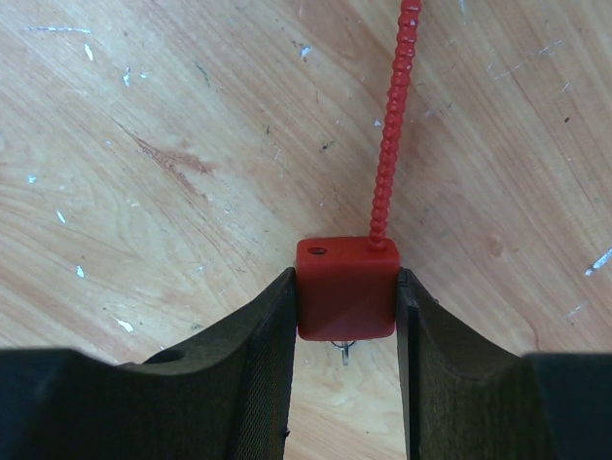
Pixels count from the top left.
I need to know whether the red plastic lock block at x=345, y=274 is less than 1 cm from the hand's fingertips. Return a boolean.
False

